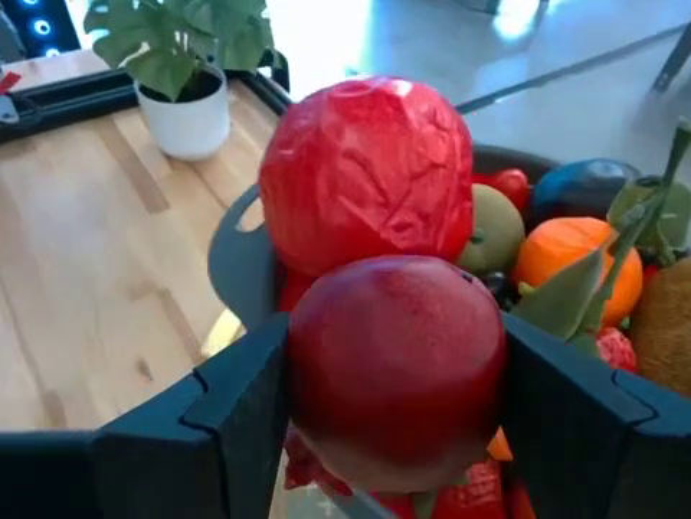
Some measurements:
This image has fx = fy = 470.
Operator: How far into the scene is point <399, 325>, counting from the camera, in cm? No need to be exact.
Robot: 8 centimeters
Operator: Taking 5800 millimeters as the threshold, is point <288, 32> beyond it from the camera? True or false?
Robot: False
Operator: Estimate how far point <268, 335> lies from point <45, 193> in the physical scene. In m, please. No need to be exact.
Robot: 0.52 meters
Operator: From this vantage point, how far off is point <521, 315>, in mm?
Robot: 150 millimeters
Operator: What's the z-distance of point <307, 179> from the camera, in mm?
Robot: 147 millimeters
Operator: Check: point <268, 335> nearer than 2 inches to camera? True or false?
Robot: False
